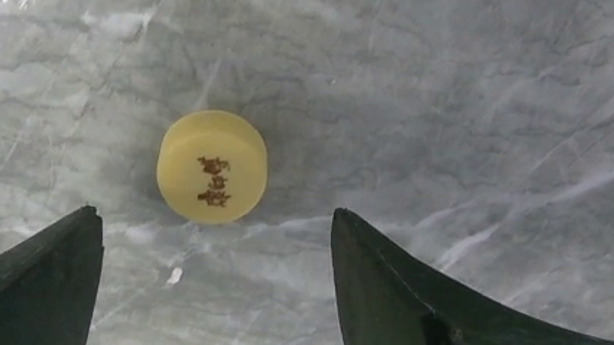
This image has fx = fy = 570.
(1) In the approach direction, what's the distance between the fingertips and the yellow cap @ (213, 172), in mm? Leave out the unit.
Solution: 10
